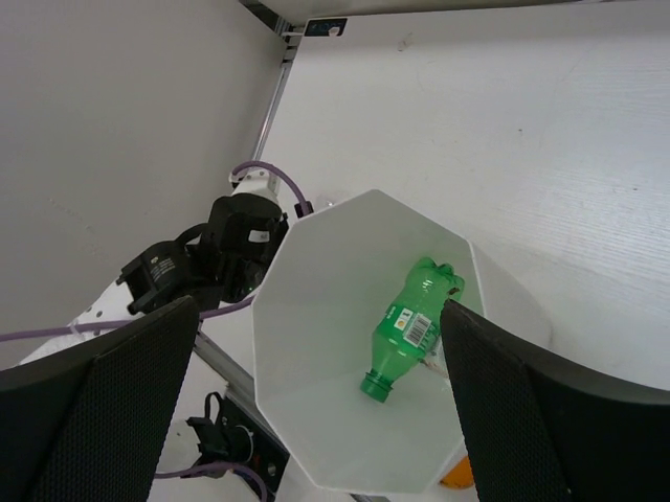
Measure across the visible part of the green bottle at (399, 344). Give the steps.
Actual size ≈ 15.9 cm
Edges: (370, 395), (447, 264)
Size in the image = sqrt((447 - 370)^2 + (395 - 264)^2) = 152 px
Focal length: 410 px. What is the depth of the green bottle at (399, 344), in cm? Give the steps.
Distance from the camera = focal length * actual size / size in the image = 410 * 15.9 / 152 = 42.9 cm
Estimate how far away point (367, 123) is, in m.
0.688
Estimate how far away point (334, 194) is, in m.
0.715
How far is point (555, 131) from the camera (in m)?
0.496
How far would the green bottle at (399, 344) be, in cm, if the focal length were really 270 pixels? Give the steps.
Distance from the camera = focal length * actual size / size in the image = 270 * 15.9 / 152 = 28.2 cm
